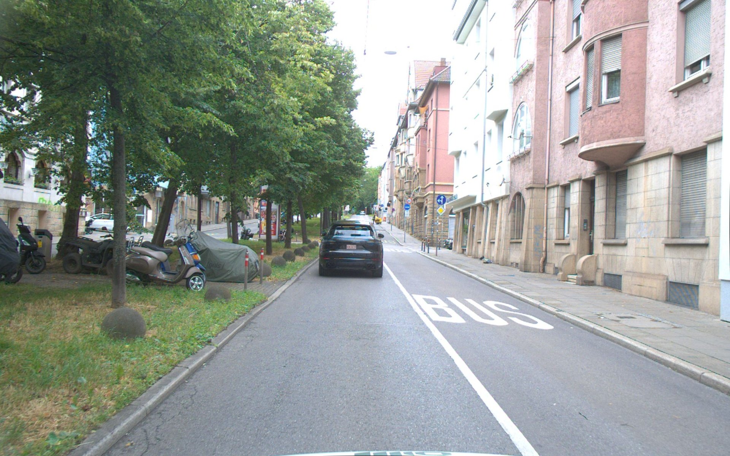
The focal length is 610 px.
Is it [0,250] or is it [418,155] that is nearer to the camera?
[0,250]

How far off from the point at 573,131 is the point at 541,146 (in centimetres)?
208

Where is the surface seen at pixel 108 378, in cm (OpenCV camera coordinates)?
(-230, 129, 537)

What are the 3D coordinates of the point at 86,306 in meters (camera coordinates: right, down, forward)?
(-4.23, 1.17, 9.13)

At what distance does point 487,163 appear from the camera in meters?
31.4

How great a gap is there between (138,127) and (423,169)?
2095 inches

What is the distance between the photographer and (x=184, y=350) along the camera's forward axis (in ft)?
22.3

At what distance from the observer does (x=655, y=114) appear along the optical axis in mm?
15317

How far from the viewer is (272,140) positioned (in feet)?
52.9

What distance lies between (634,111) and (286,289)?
991 cm

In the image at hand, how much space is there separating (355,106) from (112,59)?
17951 mm

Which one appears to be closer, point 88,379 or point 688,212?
point 88,379

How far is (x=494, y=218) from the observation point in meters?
30.3

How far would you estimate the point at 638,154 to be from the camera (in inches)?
637

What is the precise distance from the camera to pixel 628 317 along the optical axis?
37.5ft

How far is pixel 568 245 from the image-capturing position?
21.0m

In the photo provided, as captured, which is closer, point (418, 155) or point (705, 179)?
point (705, 179)

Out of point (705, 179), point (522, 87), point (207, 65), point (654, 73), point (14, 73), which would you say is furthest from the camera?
point (522, 87)

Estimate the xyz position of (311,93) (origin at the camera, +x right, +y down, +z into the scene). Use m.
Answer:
(-1.91, -4.03, 19.80)

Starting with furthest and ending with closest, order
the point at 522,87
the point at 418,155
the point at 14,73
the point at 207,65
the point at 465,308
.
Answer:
the point at 418,155, the point at 522,87, the point at 465,308, the point at 14,73, the point at 207,65

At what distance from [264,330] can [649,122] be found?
37.9 ft

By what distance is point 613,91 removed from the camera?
55.6ft

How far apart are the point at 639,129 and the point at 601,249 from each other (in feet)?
12.9
